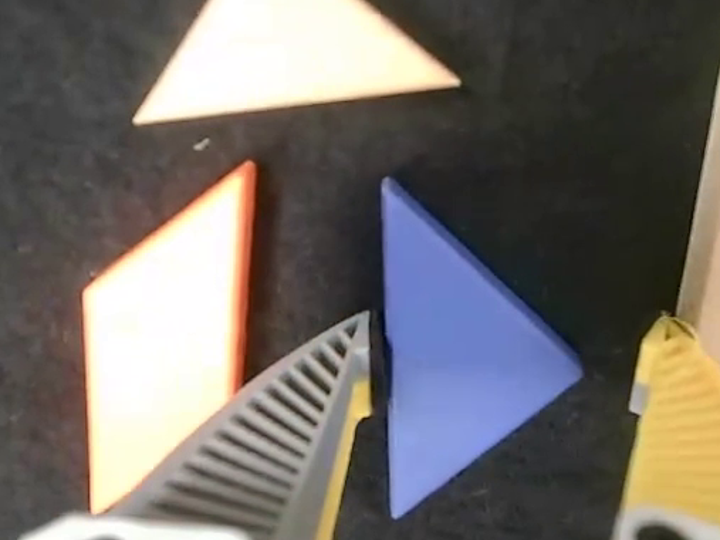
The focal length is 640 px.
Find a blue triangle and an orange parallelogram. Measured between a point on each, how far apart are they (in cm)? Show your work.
Blue triangle: at (477, 363), depth ≈ 11.4 cm
Orange parallelogram: at (165, 313), depth ≈ 10.4 cm
Gap in the image plane ≈ 5.2 cm
Depth gap = 11.4 - 10.4 = 1.0 cm
Distance = sqrt(gap in the image plane^2 + depth gap^2) = sqrt(5.2^2 + 1.0^2) = 5.3 cm
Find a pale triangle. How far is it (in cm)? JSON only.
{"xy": [281, 36], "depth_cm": 9.0}
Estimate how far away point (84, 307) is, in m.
0.104
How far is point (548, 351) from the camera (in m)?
0.113
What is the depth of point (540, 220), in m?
0.108
